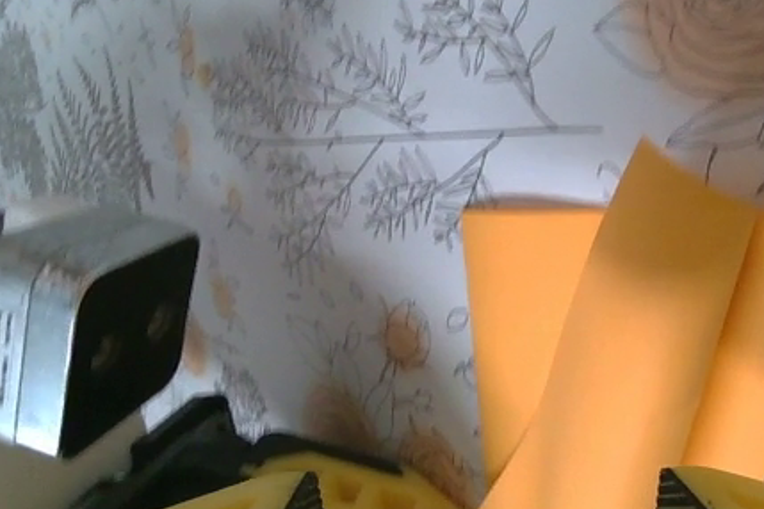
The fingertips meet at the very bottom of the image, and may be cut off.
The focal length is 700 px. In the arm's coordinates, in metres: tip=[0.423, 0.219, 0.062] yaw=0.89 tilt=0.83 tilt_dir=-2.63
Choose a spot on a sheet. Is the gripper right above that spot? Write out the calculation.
Sheet: pixel (308, 32)
Spot straight below the gripper: (637, 420)
Gap right in the image ≈ -0.109 m
Gap up in the image ≈ 0.075 m
Image right, in the arm's axes = (cos(yaw), sin(yaw)) = (cos(0.89), sin(0.89)) = (0.629, 0.777)
Image up, in the arm's axes = (-sin(yaw), cos(yaw)) = (-0.777, 0.629)
Move = gap right × image right + gap up × image up = -0.109 × (0.629, 0.777) + 0.075 × (-0.777, 0.629) = (-0.127, -0.038) m
New position = tip + move = (0.423, 0.219) + (-0.127, -0.038) = (0.296, 0.181) m
Length of the move = √((-0.127)² + (-0.038)²) = 0.133 m
Lined up (within 0.02 m)? 0.133 ≥ 0.02, so no
